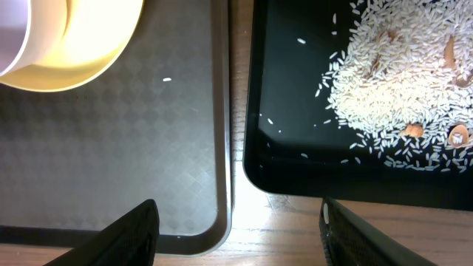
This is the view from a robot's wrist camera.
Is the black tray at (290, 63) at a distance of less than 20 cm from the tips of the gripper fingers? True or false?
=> True
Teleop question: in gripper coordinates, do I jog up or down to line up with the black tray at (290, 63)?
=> Up
